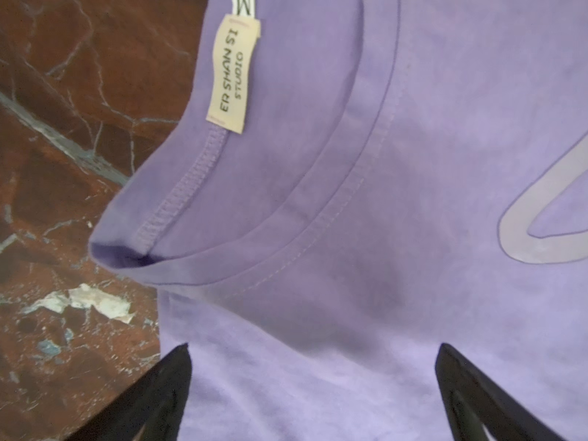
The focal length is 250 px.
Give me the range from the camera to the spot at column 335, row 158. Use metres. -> 0.109 m
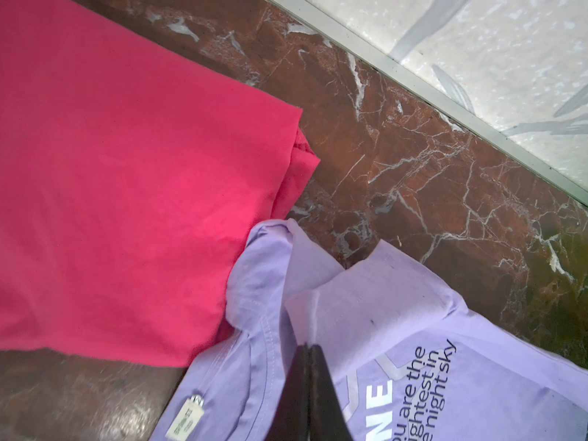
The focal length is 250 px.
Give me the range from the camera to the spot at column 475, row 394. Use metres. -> 0.292 m
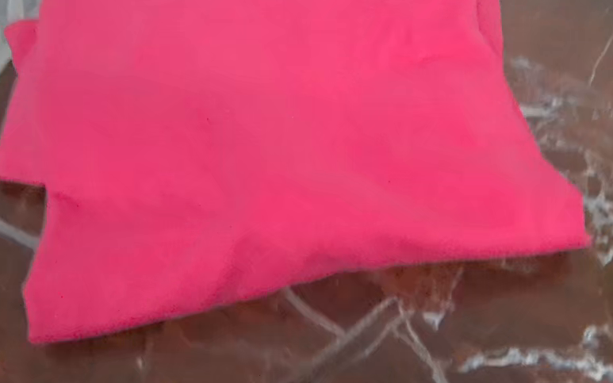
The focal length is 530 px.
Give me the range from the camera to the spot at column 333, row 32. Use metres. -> 0.253 m
